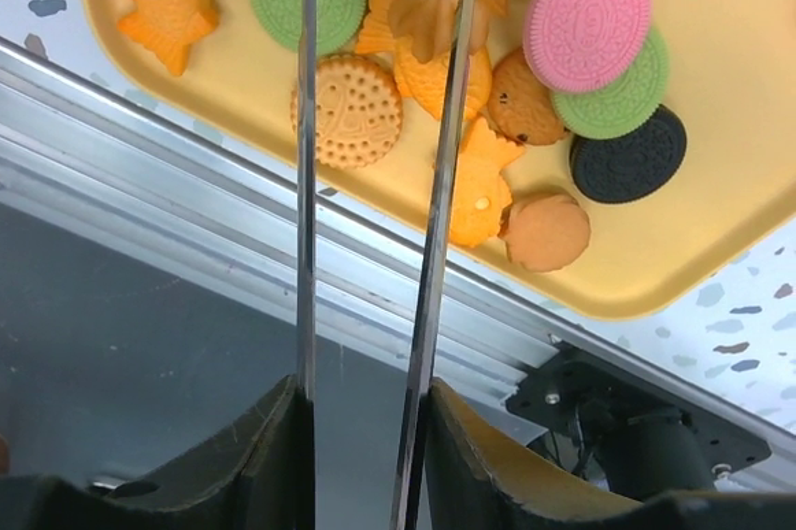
the orange cookie lateral side relative to the gripper:
right
the green disc at column 621, row 100 L/R of the gripper:
right
nearer jaws the patterned round biscuit vs the black disc at column 625, row 155:
patterned round biscuit
the pink disc at column 587, row 33 separation from fingertips (metres):
0.146
the orange cookie distance along gripper axis (metres):
0.118
fingers to the green disc at column 621, row 100 forward along the tool axis (metres):
0.114
